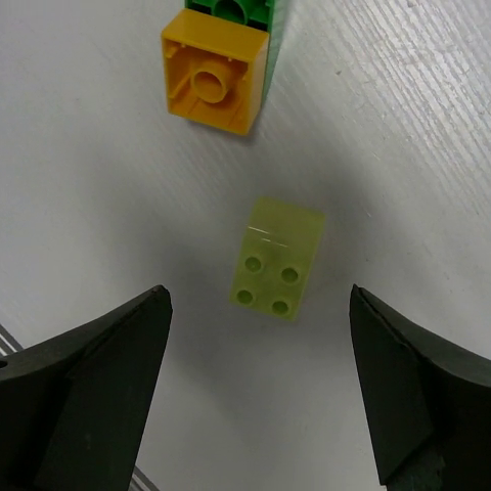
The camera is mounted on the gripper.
Do you need to move left to be aligned with the yellow lego near (216,56)? Answer yes or no.
Yes.
How far is it from the fingertips to the yellow-green lego near (283,230)?
3.4 cm.
Along the gripper's pointing direction, would the yellow lego near (216,56) lie beyond a 2 cm advance? Answer yes or no.
Yes.
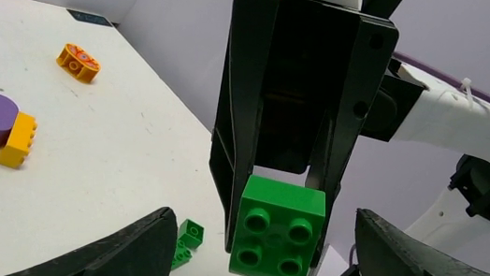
Do you need to move left to be aligned with the yellow lego near (13,154)? Answer yes or no.
Yes.
How far is it from the fingertips to the yellow-green lego near (281,213)?
1.6 cm.
Along the gripper's pointing direction, would the yellow lego near (13,154) lie beyond a 50 cm advance? Answer yes or no.
No.
